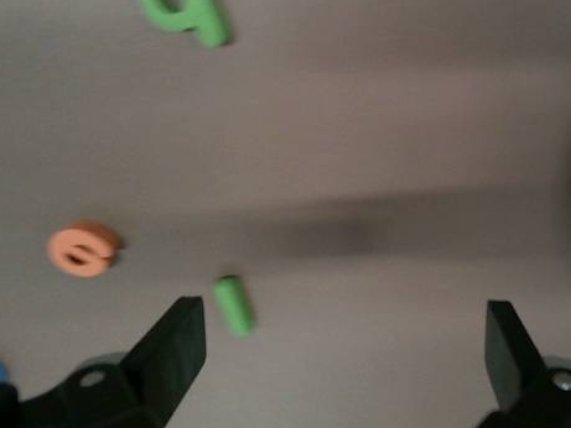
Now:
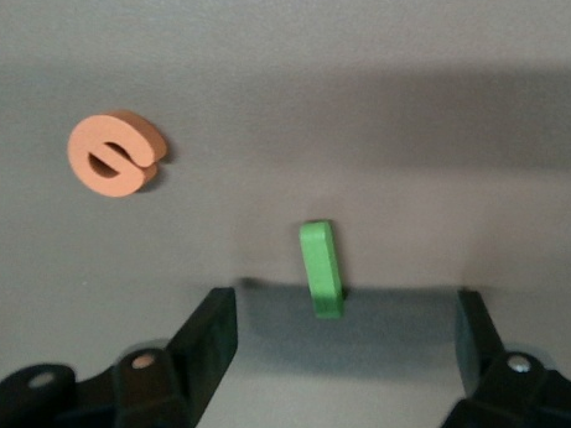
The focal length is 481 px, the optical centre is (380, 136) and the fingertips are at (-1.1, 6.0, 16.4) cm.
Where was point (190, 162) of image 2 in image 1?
[137, 247]
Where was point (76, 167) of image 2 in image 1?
[55, 263]
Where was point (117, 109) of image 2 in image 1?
[80, 220]
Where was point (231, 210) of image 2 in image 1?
[170, 273]
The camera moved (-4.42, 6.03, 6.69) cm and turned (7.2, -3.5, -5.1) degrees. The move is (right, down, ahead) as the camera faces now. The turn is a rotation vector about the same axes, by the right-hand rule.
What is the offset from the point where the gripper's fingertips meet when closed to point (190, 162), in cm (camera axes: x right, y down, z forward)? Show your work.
Match in image 1: (137, 247)
Lens distortion: small
Without the rotation = (137, 247) rotated by (-7.2, 3.5, 5.1) degrees = (154, 287)
Shift in y = 287 - 162 = 125 px
Pixels from centre = 287 - 136 = 151 px
Depth = (focal length · move down - pixels from centre · move ahead) / shift = (481 · 6.03 - 151 · 6.69) / 125 = (2900.43 - 1010.19) / 125 = 1890.24 / 125 = 15.1 cm
Right of the camera = (x - centre x) · depth / focal length = (190 - 380) · 15.1 / 481 = -6.0 cm
Down from the camera = (y - centre y) · depth / focal length = (162 - 136) · 15.1 / 481 = 0.8 cm
Offset = (right, down, depth) - fingertips = (-6.0, 0.8, 15.1) - (-1.1, 6.0, 16.4) = (-4.9, -5.2, -1.3) cm
Would the fingertips close on that exact spot? no
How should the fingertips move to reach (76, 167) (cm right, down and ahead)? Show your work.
Match in image 1: (55, 263)
Lens distortion: small
Without the rotation = (55, 263) rotated by (-7.2, 3.5, 5.1) degrees = (73, 295)
Shift in y = 295 - 167 = 128 px
Pixels from centre = 295 - 136 = 159 px
Depth = (focal length · move down - pixels from centre · move ahead) / shift = (481 · 6.03 - 159 · 6.69) / 128 = (2900.43 - 1063.71) / 128 = 1836.72 / 128 = 14.3 cm
Right of the camera = (x - centre x) · depth / focal length = (76 - 380) · 14.3 / 481 = -9.0 cm
Down from the camera = (y - centre y) · depth / focal length = (167 - 136) · 14.3 / 481 = 0.9 cm
Offset = (right, down, depth) - fingertips = (-9.0, 0.9, 14.3) - (-1.1, 6.0, 16.4) = (-7.9, -5.1, -2.1) cm
Would the fingertips close on that exact spot? no
